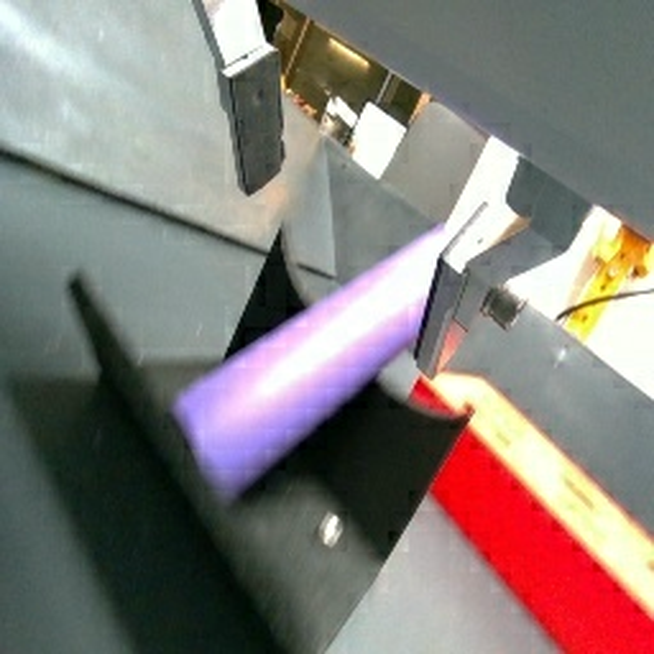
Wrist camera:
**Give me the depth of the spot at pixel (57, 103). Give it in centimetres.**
28.5

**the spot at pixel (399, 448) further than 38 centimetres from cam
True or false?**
false

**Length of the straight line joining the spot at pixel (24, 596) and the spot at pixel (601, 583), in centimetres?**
27.8

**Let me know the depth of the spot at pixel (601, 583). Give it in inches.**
9.0

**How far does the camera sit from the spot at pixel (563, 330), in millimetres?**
536

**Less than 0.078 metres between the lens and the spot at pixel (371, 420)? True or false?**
false

